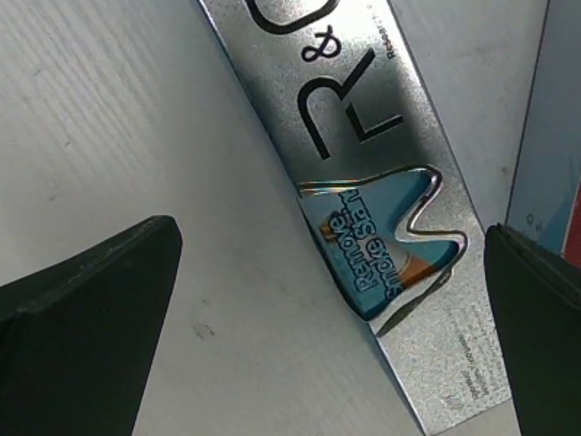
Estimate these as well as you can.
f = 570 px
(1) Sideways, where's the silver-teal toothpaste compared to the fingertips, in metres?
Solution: Right: 0.006m.
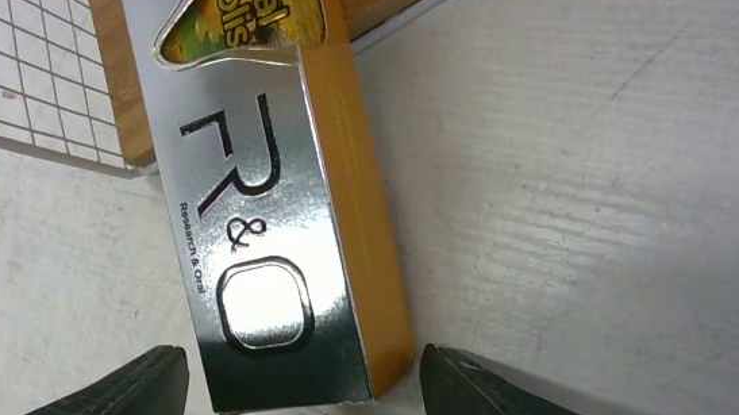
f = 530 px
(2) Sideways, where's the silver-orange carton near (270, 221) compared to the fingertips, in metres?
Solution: Left: 0.005m.
